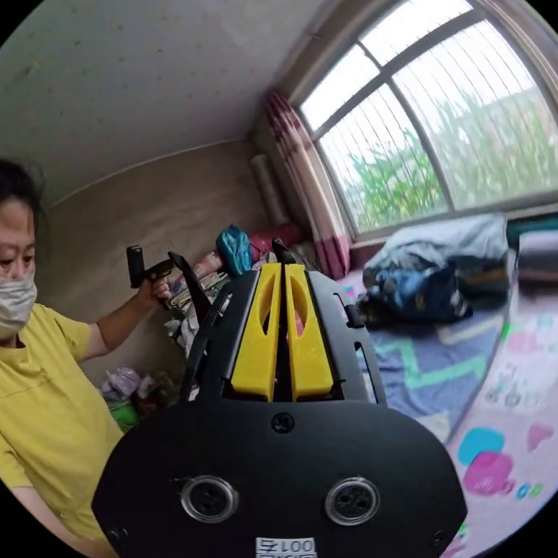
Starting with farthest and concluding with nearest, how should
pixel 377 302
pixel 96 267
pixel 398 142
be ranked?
pixel 96 267, pixel 398 142, pixel 377 302

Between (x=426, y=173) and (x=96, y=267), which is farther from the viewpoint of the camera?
(x=96, y=267)

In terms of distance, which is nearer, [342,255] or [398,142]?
[398,142]

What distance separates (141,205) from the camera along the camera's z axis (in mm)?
2238

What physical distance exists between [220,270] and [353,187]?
1841mm

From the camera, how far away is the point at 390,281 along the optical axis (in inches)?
39.36

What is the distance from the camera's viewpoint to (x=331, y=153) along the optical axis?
2.132m

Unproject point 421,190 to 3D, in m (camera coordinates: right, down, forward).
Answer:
(1.335, -0.807, 1.498)

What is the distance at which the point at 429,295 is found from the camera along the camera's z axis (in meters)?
0.787

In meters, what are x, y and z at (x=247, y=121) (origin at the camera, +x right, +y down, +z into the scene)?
(-0.463, -2.245, 2.330)

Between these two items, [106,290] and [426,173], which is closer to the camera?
[426,173]

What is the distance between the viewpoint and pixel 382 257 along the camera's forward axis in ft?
4.024

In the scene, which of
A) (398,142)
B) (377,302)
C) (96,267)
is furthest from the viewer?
(96,267)

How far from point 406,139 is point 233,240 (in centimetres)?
204.9

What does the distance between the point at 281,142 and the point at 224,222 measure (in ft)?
4.195

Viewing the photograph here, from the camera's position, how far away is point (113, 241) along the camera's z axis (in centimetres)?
209.1

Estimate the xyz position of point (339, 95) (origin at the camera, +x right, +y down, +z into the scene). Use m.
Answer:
(0.649, -1.909, 1.526)

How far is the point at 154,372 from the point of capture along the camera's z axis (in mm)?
2117

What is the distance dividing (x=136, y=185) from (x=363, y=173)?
2.955 m

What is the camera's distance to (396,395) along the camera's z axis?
0.560m

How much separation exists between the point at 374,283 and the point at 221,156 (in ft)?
9.158

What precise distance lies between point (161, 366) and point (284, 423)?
2.777 metres

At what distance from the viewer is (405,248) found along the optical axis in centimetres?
113.2
